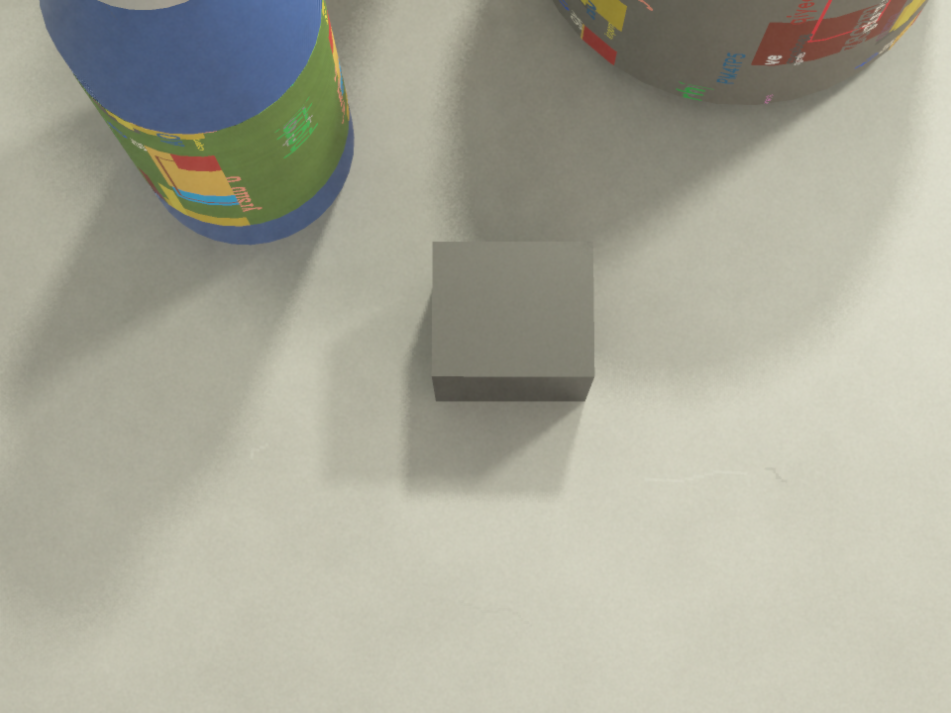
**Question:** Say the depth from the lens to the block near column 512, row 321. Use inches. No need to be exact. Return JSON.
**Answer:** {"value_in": 12}

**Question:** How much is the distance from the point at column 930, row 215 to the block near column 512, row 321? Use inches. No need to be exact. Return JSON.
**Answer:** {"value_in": 4}

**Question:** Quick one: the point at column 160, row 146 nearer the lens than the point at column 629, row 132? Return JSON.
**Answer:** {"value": true}

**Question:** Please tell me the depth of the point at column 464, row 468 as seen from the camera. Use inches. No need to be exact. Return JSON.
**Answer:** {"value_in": 13}

